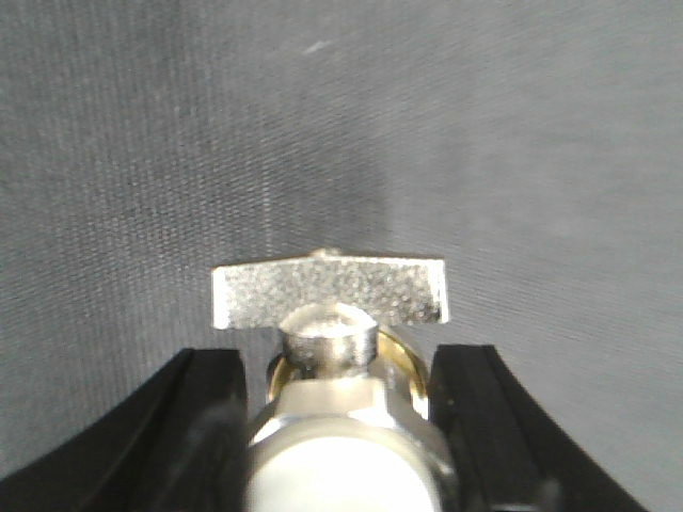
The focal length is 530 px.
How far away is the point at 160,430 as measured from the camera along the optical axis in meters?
0.08

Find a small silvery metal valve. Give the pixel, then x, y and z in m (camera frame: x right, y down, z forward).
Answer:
(347, 436), at (0.003, 0.030, 0.079)

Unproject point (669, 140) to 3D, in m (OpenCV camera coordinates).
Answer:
(0.105, -0.029, 0.164)

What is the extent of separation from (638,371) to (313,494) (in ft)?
0.51

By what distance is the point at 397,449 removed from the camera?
0.08 meters

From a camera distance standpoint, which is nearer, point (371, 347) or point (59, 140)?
point (371, 347)

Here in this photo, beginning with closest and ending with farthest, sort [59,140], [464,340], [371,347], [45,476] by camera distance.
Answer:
[45,476] → [371,347] → [59,140] → [464,340]

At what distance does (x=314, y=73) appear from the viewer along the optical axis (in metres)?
0.16

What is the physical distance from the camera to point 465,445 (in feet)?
0.25

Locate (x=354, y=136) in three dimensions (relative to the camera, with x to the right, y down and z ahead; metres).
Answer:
(0.008, -0.030, 0.162)

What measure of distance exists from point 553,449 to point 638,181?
0.12 m

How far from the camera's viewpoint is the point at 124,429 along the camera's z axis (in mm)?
78

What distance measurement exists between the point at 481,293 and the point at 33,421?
0.15m

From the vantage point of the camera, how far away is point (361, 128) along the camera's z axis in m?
0.16

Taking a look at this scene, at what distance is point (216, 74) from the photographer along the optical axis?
0.16 m

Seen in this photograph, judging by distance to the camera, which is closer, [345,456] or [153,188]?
[345,456]

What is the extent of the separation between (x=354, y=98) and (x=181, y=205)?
0.06 metres

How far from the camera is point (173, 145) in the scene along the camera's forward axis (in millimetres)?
158
